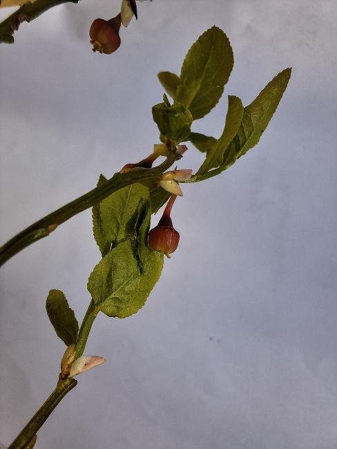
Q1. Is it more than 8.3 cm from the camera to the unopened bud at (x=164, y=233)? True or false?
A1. True.

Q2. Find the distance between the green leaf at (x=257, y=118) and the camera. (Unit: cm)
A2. 14 cm.

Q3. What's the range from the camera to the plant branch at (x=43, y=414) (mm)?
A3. 135 mm.

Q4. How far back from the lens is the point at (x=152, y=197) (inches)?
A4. 6 in.

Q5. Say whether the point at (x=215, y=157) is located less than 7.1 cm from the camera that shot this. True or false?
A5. False.

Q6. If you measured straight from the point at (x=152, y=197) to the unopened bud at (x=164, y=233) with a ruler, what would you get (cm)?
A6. 1 cm.

